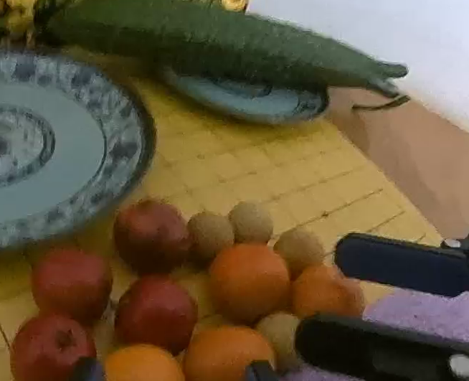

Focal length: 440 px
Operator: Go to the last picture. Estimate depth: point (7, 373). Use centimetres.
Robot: 13.6 centimetres.
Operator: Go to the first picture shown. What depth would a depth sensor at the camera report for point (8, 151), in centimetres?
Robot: 21.1 centimetres.
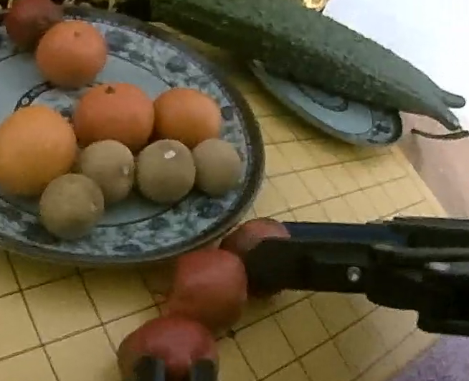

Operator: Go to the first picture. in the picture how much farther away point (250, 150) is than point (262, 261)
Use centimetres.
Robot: 10.5 centimetres.
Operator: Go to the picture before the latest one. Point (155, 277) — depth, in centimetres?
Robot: 15.9 centimetres.
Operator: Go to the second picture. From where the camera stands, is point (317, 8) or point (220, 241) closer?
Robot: Point (220, 241).
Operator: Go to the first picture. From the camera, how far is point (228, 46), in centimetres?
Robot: 29.3 centimetres.
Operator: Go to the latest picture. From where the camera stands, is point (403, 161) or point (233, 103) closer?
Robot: Point (233, 103).
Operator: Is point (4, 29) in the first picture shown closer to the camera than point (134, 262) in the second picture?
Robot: No.
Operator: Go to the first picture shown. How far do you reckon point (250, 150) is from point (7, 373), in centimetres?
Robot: 19.9 centimetres.
